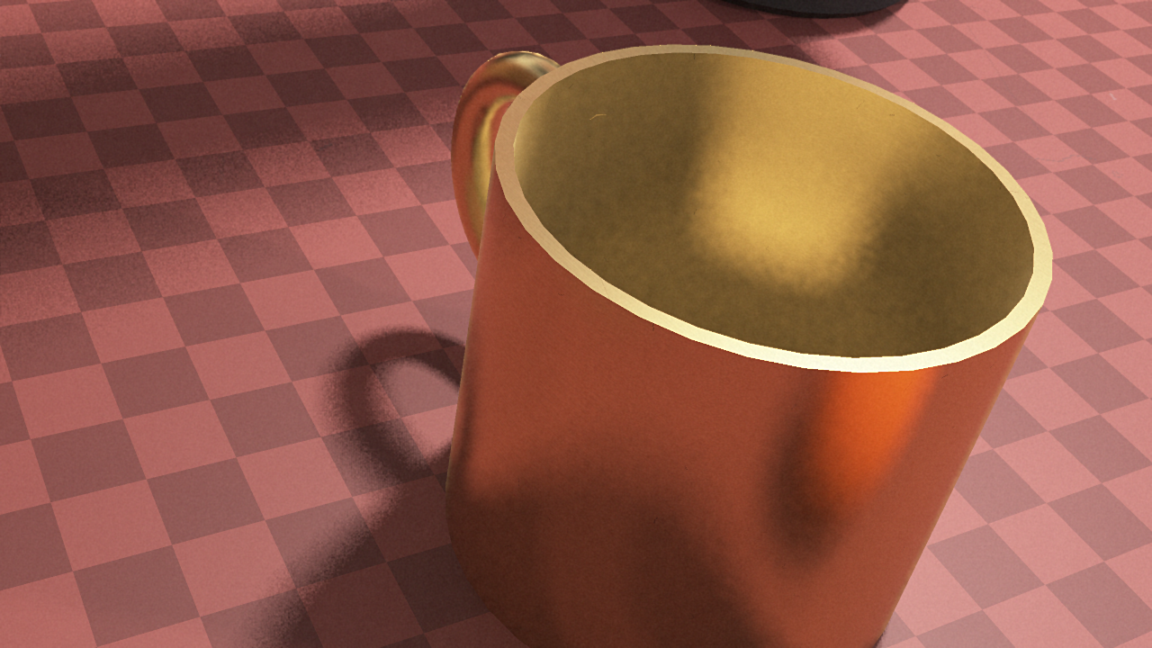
What is the depth value of the mug seen at column 683, row 427?
A: 557 millimeters B: 330 millimeters C: 943 millimeters D: 195 millimeters
D
Estimate the distance between the camera and the point at column 109, row 462.
A: 257 millimeters B: 147 millimeters C: 84 millimeters D: 448 millimeters
A
Which is further into the scene, the point at column 669, row 322 or the point at column 229, row 157?
A: the point at column 229, row 157 B: the point at column 669, row 322
A
Depth reading at the point at column 621, row 370?
A: 41 millimeters B: 194 millimeters C: 89 millimeters D: 19 millimeters
B
Let me check the distance from the point at column 229, row 157 to the mug seen at column 683, row 427.
A: 387 millimeters B: 187 millimeters
B
Compare the depth of the point at column 503, row 79 and the point at column 306, row 262; which is closer to the camera?
A: the point at column 503, row 79 B: the point at column 306, row 262
A
Check whether the distance from the camera to the point at column 807, row 67 is below 600 millimeters.
A: Yes B: No
A
